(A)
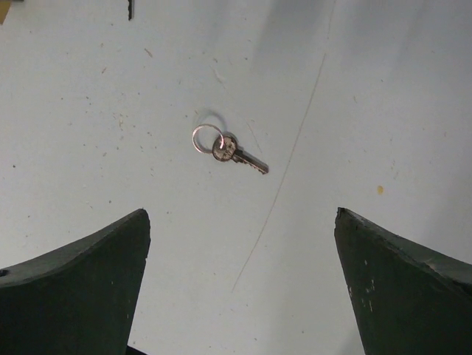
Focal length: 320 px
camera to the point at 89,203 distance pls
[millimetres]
260 mm
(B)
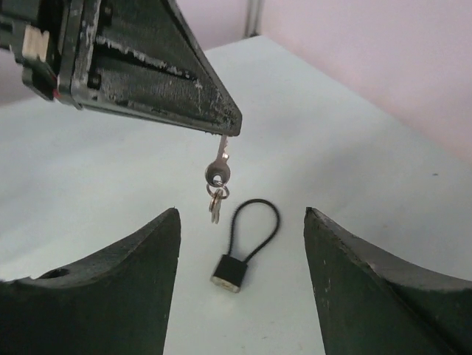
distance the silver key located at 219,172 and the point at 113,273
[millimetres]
102 mm
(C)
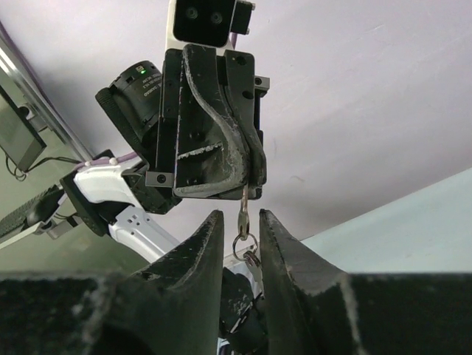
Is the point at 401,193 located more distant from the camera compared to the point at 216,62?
yes
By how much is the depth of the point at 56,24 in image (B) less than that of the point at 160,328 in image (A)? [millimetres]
151 mm
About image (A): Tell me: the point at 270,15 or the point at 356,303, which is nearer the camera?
the point at 356,303
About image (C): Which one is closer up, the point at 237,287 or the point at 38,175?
the point at 237,287
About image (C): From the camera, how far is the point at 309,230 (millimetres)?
808 mm
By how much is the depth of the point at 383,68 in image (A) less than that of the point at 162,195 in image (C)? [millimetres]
132 mm
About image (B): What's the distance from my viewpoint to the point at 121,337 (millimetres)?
79 mm
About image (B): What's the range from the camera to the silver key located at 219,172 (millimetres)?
173 mm
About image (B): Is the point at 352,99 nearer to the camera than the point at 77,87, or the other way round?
the point at 77,87
